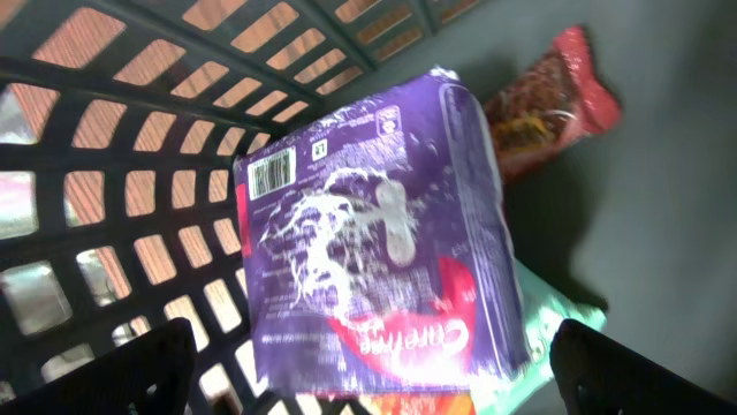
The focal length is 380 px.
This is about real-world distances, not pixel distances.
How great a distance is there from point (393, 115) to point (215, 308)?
0.420 feet

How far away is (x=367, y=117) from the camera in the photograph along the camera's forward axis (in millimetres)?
158

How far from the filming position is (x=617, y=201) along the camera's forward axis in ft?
0.64

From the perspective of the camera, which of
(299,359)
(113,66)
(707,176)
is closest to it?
(113,66)

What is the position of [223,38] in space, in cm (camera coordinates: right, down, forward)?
(-5.4, -6.2, 13.6)

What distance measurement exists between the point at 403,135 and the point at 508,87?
81mm

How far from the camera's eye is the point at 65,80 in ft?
0.38

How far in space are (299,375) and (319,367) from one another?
0.51 inches

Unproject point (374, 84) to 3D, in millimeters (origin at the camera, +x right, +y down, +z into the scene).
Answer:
(2, -72, 217)

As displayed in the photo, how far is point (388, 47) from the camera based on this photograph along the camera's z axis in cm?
19.2

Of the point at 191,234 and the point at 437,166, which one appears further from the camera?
the point at 191,234

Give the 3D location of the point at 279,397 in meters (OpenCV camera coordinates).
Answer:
(-0.049, 0.100, 0.197)

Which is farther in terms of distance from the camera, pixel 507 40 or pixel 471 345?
pixel 507 40

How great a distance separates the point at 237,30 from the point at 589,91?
16.1cm

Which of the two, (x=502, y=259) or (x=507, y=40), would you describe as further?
(x=507, y=40)

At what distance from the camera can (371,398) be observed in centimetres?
22.1

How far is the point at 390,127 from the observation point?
0.15 m

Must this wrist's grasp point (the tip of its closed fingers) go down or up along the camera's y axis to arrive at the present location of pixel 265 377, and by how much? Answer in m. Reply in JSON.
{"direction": "down", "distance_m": 0.047}

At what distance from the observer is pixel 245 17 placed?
0.13 m

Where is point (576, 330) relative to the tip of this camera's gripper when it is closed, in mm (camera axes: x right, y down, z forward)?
(48, -6, -10)

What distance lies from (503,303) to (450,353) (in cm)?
2.5

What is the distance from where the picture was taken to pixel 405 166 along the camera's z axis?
14.6 cm

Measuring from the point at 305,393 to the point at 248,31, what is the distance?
0.15 m

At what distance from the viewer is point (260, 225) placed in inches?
7.12

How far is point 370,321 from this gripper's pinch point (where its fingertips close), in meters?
0.05

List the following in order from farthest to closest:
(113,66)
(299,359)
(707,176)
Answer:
1. (707,176)
2. (299,359)
3. (113,66)

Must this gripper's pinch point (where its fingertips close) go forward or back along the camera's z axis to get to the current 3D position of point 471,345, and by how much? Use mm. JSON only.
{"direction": "forward", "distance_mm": 34}
